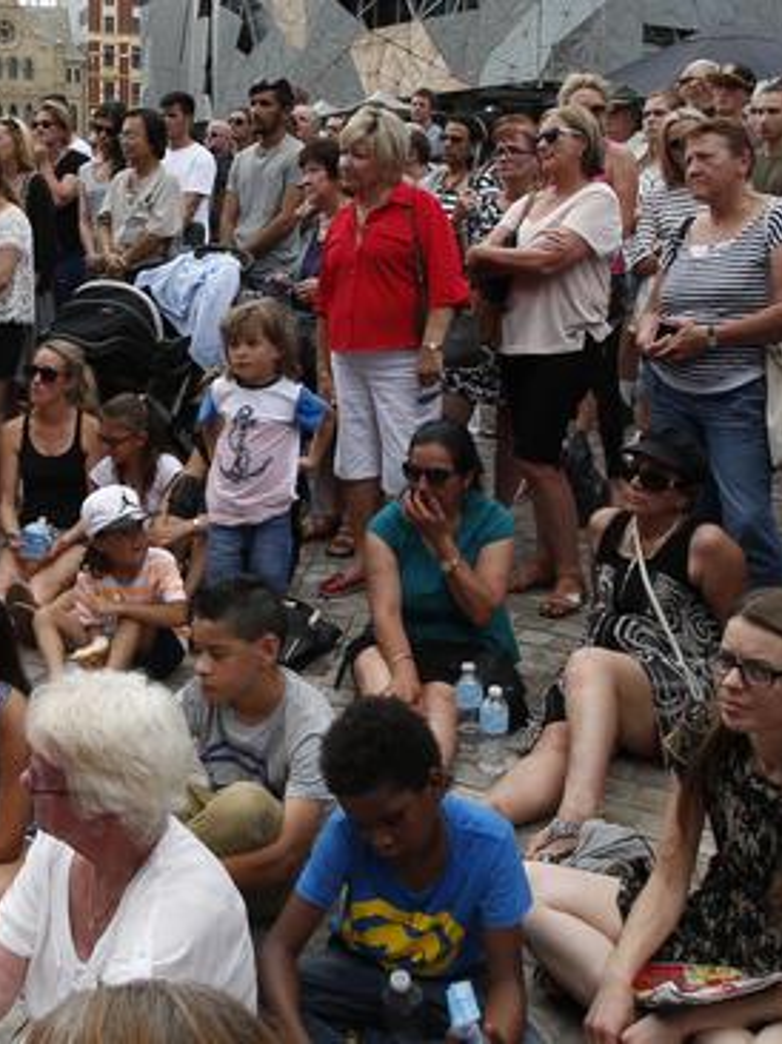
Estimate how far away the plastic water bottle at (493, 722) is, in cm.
507.0
